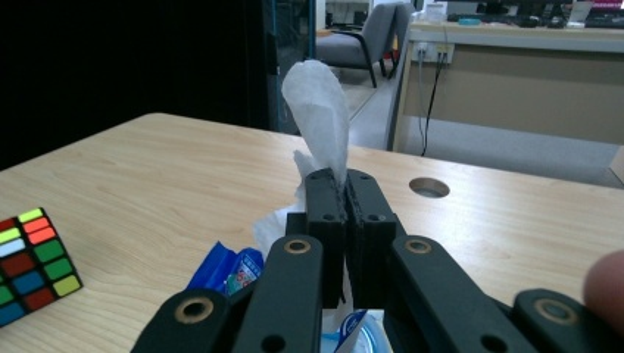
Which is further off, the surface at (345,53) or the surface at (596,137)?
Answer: The surface at (345,53).
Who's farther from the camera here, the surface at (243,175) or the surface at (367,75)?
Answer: The surface at (367,75).
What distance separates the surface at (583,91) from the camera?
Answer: 1.29 metres.
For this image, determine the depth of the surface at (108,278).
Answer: 0.28 metres.
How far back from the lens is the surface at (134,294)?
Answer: 0.26 metres.
